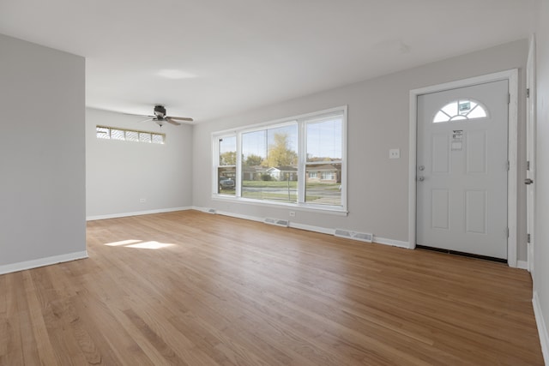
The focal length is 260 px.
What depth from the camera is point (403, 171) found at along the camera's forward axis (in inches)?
150

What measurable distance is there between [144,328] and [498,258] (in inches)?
152

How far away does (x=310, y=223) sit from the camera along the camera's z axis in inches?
197

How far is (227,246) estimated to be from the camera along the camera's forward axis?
12.8 feet

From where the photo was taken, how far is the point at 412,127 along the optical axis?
3734mm

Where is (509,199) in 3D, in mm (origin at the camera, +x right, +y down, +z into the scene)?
(2721, 188, 3016)

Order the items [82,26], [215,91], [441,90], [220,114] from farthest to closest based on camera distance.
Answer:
[220,114]
[215,91]
[441,90]
[82,26]

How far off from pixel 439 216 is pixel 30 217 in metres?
5.10

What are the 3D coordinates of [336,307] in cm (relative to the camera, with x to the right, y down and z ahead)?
(50, 100, 209)

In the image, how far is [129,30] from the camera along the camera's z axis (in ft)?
9.03

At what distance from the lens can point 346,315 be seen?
196 centimetres

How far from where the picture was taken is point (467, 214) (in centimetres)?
336

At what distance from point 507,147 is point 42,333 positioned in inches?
186

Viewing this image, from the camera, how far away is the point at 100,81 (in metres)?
4.27

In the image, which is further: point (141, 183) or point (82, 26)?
point (141, 183)

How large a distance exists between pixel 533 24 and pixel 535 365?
9.49 ft

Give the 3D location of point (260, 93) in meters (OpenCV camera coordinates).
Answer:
(-0.26, -1.67, 4.84)

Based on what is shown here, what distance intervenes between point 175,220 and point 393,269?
15.7 feet

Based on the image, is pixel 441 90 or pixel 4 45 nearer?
pixel 4 45

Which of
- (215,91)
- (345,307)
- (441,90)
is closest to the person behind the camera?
(345,307)

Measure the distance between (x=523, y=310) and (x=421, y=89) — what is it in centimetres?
281

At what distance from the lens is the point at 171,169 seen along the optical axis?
7555 mm

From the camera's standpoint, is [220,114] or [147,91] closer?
[147,91]
